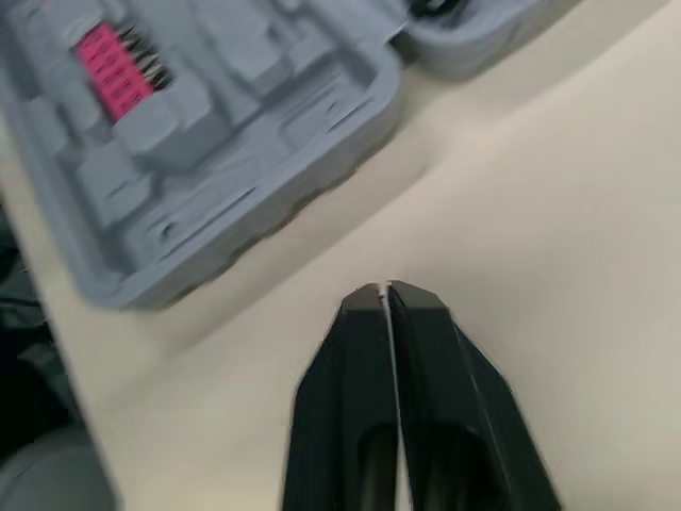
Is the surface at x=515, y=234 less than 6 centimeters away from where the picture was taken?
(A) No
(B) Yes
(A)
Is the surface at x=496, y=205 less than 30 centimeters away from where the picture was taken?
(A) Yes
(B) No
(A)
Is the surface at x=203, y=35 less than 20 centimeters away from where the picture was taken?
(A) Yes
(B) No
(A)
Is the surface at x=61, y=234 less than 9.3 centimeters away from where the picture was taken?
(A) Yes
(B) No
(B)
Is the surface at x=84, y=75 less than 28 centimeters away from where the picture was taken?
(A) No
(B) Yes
(B)
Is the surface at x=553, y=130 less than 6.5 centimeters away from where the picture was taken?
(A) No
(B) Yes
(A)
